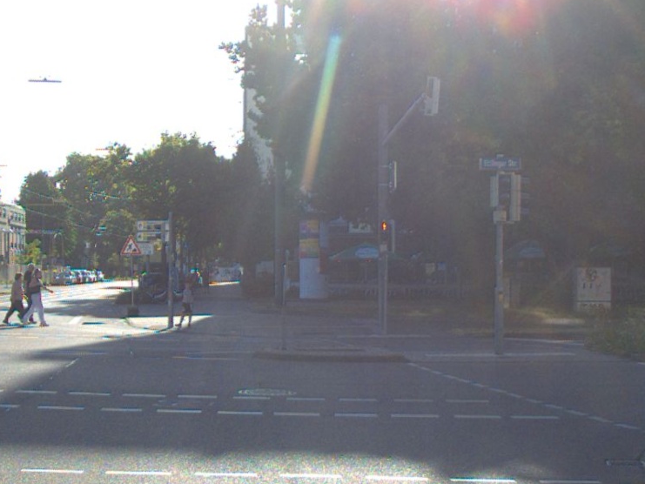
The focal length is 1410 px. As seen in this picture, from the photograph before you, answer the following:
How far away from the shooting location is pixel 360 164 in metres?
47.9

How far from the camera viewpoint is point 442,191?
148 ft

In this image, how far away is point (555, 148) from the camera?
43485mm

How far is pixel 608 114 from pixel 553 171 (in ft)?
10.5

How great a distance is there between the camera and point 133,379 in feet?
66.0

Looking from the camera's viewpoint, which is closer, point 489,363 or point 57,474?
point 57,474

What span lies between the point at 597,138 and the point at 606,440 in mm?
29842

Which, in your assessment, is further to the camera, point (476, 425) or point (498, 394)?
point (498, 394)

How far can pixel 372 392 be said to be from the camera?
62.1ft

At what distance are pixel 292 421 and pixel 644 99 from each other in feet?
97.8

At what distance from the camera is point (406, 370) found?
22.4 metres

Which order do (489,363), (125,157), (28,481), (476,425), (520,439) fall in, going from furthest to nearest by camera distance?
(125,157)
(489,363)
(476,425)
(520,439)
(28,481)

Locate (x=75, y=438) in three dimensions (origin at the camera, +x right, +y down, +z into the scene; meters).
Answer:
(-2.39, 1.80, 13.48)

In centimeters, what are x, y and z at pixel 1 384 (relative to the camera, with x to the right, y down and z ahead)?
(-441, 185, 1911)

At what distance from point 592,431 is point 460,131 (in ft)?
97.9

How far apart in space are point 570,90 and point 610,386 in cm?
2364

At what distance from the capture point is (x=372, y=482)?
1086cm

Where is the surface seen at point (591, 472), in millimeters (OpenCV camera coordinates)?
(2274, 1858, 11934)

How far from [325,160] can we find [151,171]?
1134 inches

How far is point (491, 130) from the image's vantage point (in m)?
43.3

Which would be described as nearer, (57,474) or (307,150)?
(57,474)

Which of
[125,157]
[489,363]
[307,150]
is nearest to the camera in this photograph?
[489,363]

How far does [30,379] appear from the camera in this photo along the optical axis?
19.7 m
